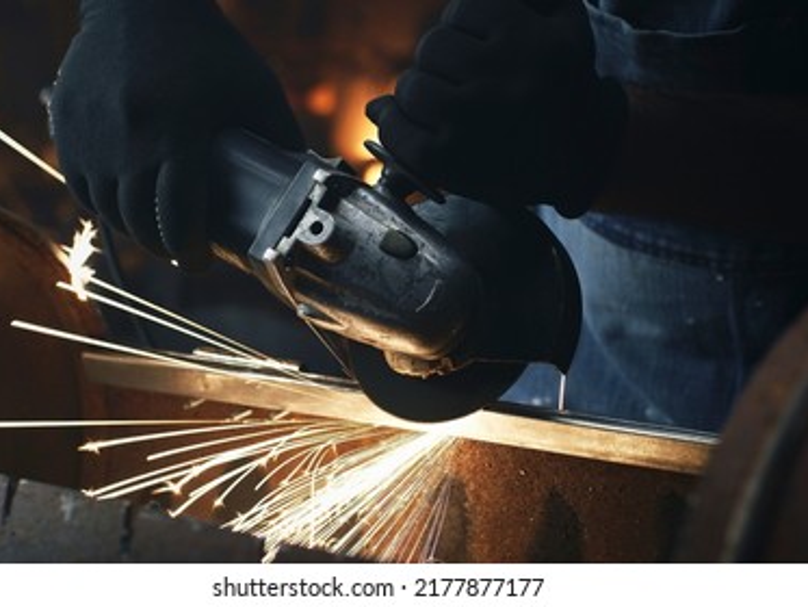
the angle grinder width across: 106 millimetres
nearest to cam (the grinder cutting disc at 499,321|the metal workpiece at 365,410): the grinder cutting disc
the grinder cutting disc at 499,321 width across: 122 millimetres
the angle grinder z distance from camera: 977 millimetres
